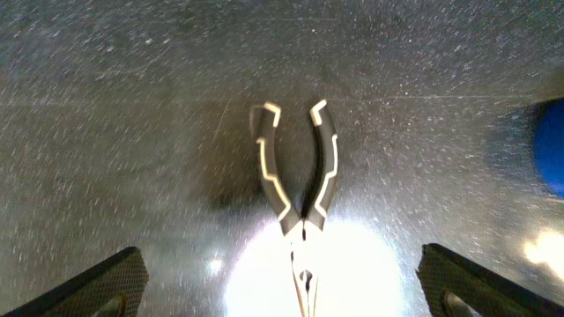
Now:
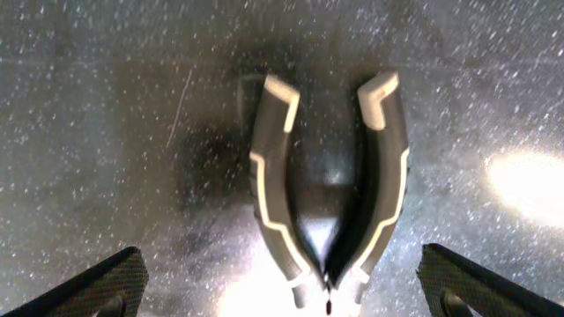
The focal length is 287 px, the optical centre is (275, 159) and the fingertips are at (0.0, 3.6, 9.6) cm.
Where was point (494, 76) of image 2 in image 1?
[378, 104]
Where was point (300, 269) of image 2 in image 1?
[284, 205]
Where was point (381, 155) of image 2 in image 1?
[322, 139]
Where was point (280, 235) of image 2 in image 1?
[273, 183]
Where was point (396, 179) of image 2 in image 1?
[331, 150]
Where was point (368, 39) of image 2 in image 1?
[313, 88]
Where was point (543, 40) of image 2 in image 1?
[396, 87]
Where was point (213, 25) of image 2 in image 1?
[239, 83]
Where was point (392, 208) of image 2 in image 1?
[332, 165]
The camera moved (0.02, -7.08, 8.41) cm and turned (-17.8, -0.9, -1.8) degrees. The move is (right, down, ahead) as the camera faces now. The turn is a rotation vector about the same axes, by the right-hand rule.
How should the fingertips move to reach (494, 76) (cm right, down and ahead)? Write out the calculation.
In image 1: (378, 104)
Lens distortion: small
With the camera's turn undone = (378, 104) rotated by (17.8, 0.9, 1.8) degrees = (399, 5)
Parallax in x = 399 - 494 = -95 px
Pixels from centre = 399 - 275 = 124 px
Depth = (focal length · move right - pixels from centre · move ahead) / parallax = (287 · 0.02 - 124 · 8.41) / (-95) = (5.74 - 1042.84) / (-95) = -1037.1 / (-95) = 10.9 cm
Right of the camera ≈ 8.5 cm
Down from the camera ≈ -3.2 cm
Offset = (right, down, depth) - fingertips = (8.5, -3.2, 10.9) - (0.0, 3.6, 9.6) = (8.5, -6.8, 1.3) cm
Is that point where the fingertips would close? no
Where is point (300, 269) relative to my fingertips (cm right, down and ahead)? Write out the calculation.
In image 1: (284, 205)
Lens distortion: small
With the camera's turn undone = (284, 205) rotated by (17.8, 0.9, 1.8) degrees = (288, 115)
Parallax in y = 115 - 269 = -154 px
Pixels from centre = 115 - 159 = -44 px
Depth = (focal length · move down - pixels from centre · move ahead) / parallax = (287 · (-7.08) - (-44) · 8.41) / (-154) = (-2031.96 - (-370.04)) / (-154) = -1661.92 / (-154) = 10.8 cm
Right of the camera = (x - centre x) · depth / focal length = (300 - 275) · 10.8 / 287 = 0.9 cm
Down from the camera = (y - centre y) · depth / focal length = (269 - 159) · 10.8 / 287 = 4.1 cm
Offset = (right, down, depth) - fingertips = (0.9, 4.1, 10.8) - (0.0, 3.6, 9.6) = (0.9, 0.5, 1.2) cm
Is that point where the fingertips would close? maybe
